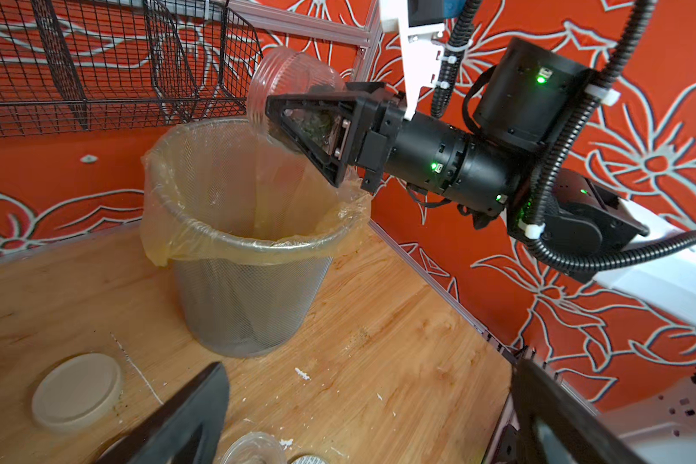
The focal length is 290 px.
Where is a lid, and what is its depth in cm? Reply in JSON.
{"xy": [77, 392], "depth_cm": 37.1}
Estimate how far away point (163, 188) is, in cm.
30.0
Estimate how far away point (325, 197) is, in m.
0.449
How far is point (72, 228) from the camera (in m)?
0.516
